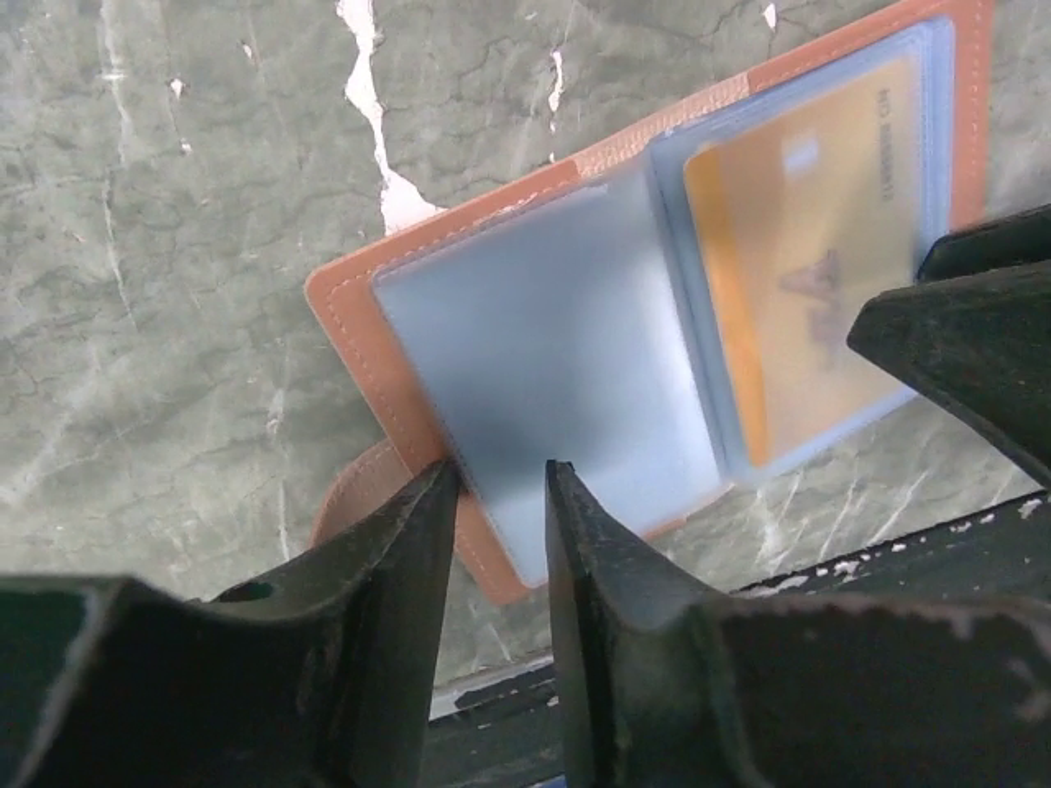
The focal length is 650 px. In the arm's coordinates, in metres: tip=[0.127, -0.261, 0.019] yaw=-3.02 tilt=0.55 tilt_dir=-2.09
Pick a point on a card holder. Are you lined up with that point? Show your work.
Card holder: at (633, 316)
Where the gripper would land: (522, 469)
Offset right in the image ≈ 0.026 m
Offset up in the image ≈ 0.036 m
Image right, in the arm's axes = (cos(yaw), sin(yaw)) = (cos(-3.02), sin(-3.02)) = (-0.993, -0.121)
Image up, in the arm's axes = (-sin(yaw), cos(yaw)) = (0.121, -0.993)
Move = offset right × image right + offset up × image up = 0.026 × (-0.993, -0.121) + 0.036 × (0.121, -0.993) = (-0.021, -0.039) m
Goal = tip + move = (0.127, -0.261) + (-0.021, -0.039) = (0.106, -0.300) m
Length of the move = √((-0.021)² + (-0.039)²) = 0.044 m
Lined up (within 0.02 m)? 0.044 ≥ 0.02, so no
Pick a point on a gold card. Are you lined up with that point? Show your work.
Gold card: at (805, 204)
Where the gripper would land: (522, 469)
Offset right in the image ≈ 0.067 m
Offset up in the image ≈ 0.058 m
Image right, in the arm's axes = (cos(yaw), sin(yaw)) = (cos(-3.02), sin(-3.02)) = (-0.993, -0.121)
Image up, in the arm's axes = (-sin(yaw), cos(yaw)) = (0.121, -0.993)
Move = offset right × image right + offset up × image up = 0.067 × (-0.993, -0.121) + 0.058 × (0.121, -0.993) = (-0.060, -0.066) m
Goal = tip + move = (0.127, -0.261) + (-0.060, -0.066) = (0.067, -0.327) m
Length of the move = √((-0.060)² + (-0.066)²) = 0.089 m
Lined up (within 0.02 m)? 0.089 ≥ 0.02, so no
